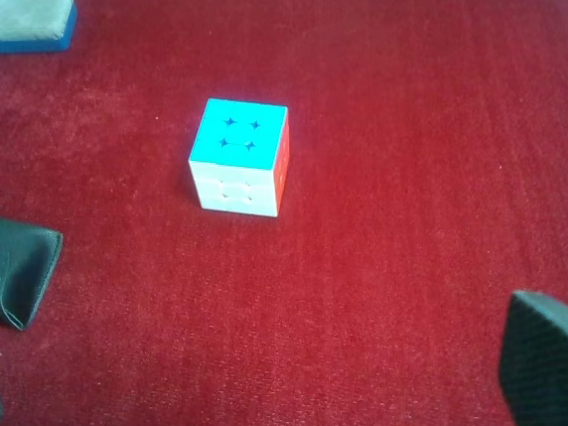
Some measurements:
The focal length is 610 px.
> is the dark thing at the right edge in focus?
no, it's blurry.
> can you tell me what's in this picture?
a solved-looking puzzle cube sits on a red cloth surface, with a dark leathery item at the left edge, part of a blue and pale object in the top left corner, and a blurry dark shape at the lower right.
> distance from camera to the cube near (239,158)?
Roughly 38.4 centimeters from the viewpoint.
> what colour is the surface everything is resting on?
deep red
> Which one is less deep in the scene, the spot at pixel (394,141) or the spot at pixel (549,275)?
Going with the spot at pixel (549,275).
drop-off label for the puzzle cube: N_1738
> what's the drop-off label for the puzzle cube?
the drop-off label for the puzzle cube is N_1738.
